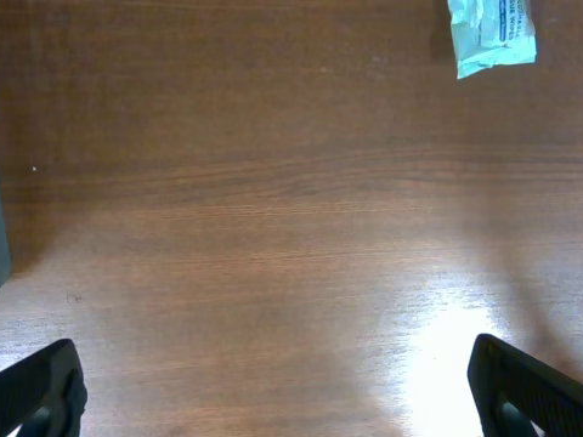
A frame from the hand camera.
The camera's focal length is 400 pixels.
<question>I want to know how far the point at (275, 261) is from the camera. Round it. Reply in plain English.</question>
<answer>The point at (275, 261) is at a depth of 39 cm.</answer>
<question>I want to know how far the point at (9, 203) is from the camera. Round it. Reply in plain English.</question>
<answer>The point at (9, 203) is at a depth of 35 cm.</answer>
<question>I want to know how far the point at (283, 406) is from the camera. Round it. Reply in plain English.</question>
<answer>The point at (283, 406) is at a depth of 42 cm.</answer>
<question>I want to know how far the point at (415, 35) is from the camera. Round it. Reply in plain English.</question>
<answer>The point at (415, 35) is at a depth of 37 cm.</answer>
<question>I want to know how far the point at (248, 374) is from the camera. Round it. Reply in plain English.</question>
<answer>The point at (248, 374) is at a depth of 41 cm.</answer>
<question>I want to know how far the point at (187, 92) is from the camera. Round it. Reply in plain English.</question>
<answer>The point at (187, 92) is at a depth of 36 cm.</answer>
